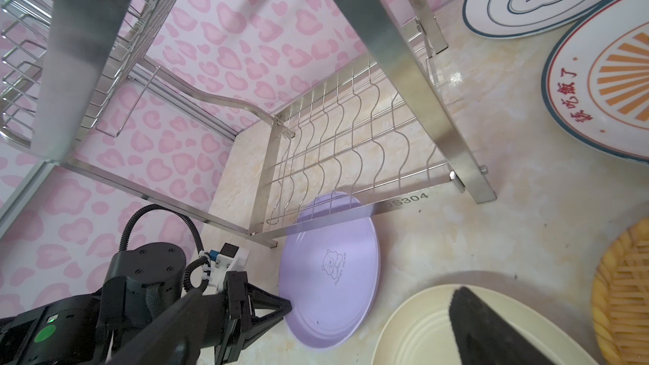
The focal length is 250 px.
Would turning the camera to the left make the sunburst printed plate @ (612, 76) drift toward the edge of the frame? yes
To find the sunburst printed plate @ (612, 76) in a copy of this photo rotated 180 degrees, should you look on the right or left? left
